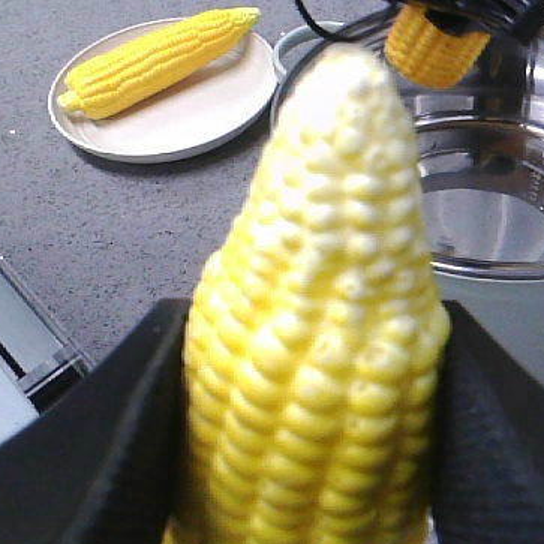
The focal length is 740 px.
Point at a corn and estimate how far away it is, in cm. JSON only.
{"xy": [120, 78], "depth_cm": 62.4}
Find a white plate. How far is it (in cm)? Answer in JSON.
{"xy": [203, 110], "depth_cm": 64.0}
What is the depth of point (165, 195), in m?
0.562
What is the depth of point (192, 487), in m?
0.098
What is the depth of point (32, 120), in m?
0.652
